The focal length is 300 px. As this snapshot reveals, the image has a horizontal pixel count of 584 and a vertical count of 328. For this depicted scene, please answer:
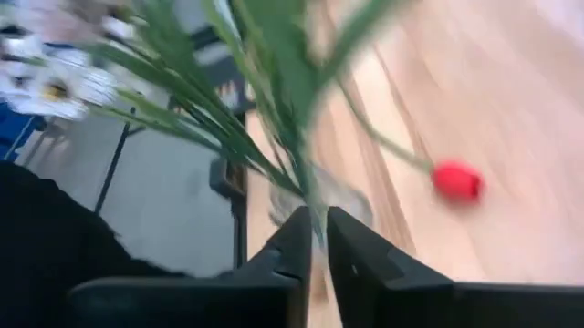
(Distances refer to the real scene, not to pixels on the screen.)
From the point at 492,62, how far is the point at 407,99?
4.22 inches

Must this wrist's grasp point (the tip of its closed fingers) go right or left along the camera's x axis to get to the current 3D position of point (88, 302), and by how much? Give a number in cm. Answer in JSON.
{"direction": "left", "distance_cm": 3.5}

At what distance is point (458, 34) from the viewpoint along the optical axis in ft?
1.33

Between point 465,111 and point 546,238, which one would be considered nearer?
point 546,238

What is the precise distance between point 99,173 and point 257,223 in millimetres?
2245

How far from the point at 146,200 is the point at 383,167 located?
1.72m

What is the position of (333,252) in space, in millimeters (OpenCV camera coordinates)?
(13, 27, 92)

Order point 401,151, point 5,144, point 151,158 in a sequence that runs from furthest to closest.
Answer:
point 5,144
point 151,158
point 401,151

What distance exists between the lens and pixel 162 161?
189.2 centimetres

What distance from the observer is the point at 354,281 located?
7.4 centimetres

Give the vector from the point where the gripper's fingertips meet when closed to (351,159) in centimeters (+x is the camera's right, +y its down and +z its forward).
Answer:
(6.3, -2.6, 26.0)

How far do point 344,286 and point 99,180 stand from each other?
245.5 cm

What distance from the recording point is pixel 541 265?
0.783 ft

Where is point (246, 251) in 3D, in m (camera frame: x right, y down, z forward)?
(-0.056, 0.105, 0.362)

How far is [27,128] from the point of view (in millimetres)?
2511

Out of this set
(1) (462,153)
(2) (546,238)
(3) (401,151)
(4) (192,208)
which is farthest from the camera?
(4) (192,208)

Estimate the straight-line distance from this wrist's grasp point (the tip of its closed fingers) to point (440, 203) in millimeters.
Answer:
235

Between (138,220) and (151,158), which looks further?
(151,158)

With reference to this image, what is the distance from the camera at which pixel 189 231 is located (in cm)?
145.0

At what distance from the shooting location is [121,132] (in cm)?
234.4

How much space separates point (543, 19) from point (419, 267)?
457 mm

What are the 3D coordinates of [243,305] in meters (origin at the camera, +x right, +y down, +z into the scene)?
(-0.006, 0.016, 0.034)

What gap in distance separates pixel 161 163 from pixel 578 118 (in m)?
1.95

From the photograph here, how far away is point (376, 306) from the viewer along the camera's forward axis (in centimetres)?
6.1

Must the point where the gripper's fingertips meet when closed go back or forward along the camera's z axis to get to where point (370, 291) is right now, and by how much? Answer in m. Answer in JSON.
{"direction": "back", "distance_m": 0.046}

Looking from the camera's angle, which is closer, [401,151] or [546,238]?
[546,238]

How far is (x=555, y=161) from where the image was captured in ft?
0.90
